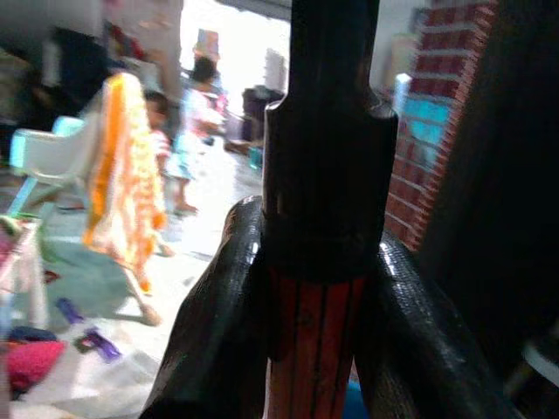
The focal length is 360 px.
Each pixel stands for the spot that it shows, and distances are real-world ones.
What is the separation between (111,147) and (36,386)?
738 millimetres

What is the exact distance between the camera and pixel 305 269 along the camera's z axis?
63 millimetres

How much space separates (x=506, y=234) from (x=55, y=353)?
1341mm

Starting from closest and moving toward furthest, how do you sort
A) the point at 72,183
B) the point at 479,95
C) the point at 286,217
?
the point at 286,217 < the point at 479,95 < the point at 72,183

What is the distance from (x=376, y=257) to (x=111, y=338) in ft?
4.531

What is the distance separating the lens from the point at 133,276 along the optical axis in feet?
4.291

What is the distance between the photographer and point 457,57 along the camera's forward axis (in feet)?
2.531

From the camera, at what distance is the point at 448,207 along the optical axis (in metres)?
0.843

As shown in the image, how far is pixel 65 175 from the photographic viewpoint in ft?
3.785

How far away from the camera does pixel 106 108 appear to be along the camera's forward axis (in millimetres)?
1145

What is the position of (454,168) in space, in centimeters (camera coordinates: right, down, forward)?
(39.6, -9.3, 80.9)

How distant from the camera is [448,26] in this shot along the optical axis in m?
0.783

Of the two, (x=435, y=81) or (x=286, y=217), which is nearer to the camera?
(x=286, y=217)

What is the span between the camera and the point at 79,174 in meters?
1.161

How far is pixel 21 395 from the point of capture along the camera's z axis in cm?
97.9

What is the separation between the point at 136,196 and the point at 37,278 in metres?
0.405

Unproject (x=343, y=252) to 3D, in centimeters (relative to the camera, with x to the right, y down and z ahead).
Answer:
(1.1, 0.8, 6.2)

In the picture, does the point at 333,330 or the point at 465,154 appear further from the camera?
the point at 465,154

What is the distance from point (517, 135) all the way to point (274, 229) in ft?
3.149

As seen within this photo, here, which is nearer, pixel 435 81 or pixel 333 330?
pixel 333 330

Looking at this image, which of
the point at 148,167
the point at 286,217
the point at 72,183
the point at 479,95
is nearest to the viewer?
the point at 286,217

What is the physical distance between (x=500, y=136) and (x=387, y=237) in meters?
0.902

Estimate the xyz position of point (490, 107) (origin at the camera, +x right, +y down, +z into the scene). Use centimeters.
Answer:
(46.3, -22.4, 78.2)
